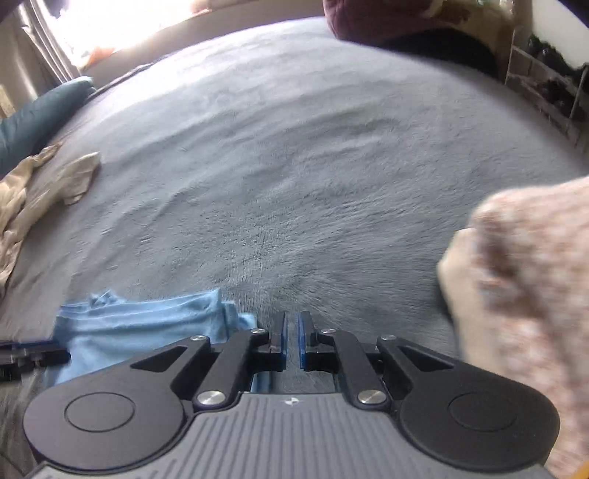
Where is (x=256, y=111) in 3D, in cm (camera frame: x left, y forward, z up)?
(5.0, 35.0, 20.1)

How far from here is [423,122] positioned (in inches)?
10.95

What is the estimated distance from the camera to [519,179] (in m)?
0.210

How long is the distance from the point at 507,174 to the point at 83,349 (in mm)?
457

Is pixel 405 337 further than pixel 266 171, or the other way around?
pixel 266 171

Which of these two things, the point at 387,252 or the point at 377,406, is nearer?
the point at 377,406

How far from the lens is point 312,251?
20.5 cm

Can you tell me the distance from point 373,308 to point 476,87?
0.476 m

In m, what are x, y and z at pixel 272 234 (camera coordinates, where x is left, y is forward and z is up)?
(0.015, 0.221, 0.015)

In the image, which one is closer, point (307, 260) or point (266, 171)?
point (307, 260)

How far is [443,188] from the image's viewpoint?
0.217 meters

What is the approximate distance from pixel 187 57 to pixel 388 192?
3.057 feet

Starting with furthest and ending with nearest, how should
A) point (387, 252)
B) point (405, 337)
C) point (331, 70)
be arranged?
1. point (331, 70)
2. point (387, 252)
3. point (405, 337)

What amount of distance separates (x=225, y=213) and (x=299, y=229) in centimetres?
7.4

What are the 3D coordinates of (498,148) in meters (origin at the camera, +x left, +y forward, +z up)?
(-0.248, 0.239, 0.125)

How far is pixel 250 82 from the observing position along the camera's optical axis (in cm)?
42.5

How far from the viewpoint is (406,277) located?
17.9cm

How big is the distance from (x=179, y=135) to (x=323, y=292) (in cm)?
32.4

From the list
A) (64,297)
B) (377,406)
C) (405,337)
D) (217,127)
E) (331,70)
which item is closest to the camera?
(377,406)

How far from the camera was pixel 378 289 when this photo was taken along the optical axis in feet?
0.584

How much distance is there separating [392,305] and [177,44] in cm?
194.5

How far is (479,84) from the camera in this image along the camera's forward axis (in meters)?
0.352

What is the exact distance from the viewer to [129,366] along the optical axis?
63 mm
